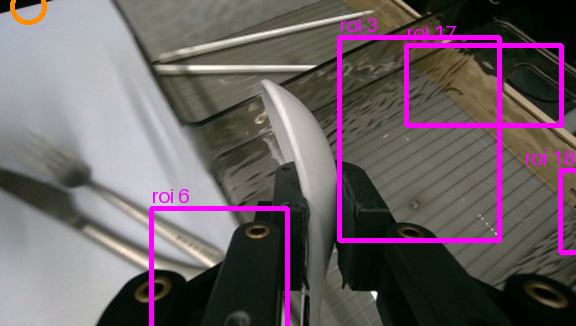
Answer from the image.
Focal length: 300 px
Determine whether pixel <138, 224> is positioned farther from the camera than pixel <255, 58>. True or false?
False.
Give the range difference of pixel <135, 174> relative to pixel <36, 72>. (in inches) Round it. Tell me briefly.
Approximately -2 inches.
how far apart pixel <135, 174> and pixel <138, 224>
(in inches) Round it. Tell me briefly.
It's about 2 inches.
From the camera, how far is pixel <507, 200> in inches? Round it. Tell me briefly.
The depth is 9 inches.
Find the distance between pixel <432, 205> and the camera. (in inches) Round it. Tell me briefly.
It's 9 inches away.
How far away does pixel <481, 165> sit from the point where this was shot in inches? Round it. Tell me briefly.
Approximately 10 inches.
